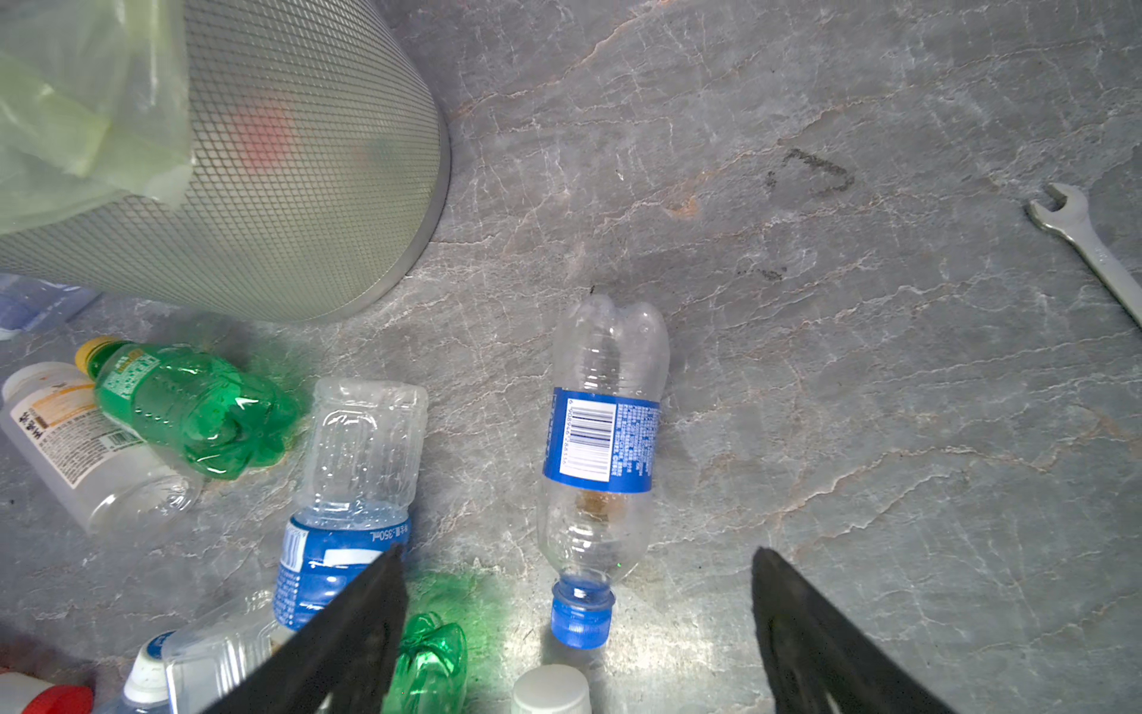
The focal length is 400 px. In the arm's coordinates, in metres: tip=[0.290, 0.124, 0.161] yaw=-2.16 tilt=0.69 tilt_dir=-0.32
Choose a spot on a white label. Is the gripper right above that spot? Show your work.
White label: at (589, 432)
Spot straight below the gripper: (616, 501)
Error right in the picture ~ -0.013 m
Error up in the picture ~ 0.030 m
Picture right, in the arm's axes = (cos(yaw), sin(yaw)) = (cos(-2.16), sin(-2.16)) = (-0.556, -0.831)
Picture up, in the arm's axes = (-sin(yaw), cos(yaw)) = (0.831, -0.556)
Move = error right * picture right + error up * picture up = -0.013 * (-0.556, -0.831) + 0.030 * (0.831, -0.556) = (0.032, -0.006) m
New position = tip + move = (0.290, 0.124) + (0.032, -0.006) = (0.322, 0.118) m
Distance to move = sqrt(0.032**2 + (-0.006)**2) = 0.033 m
Lined up (within 0.02 m)? 0.033 >= 0.02, so no
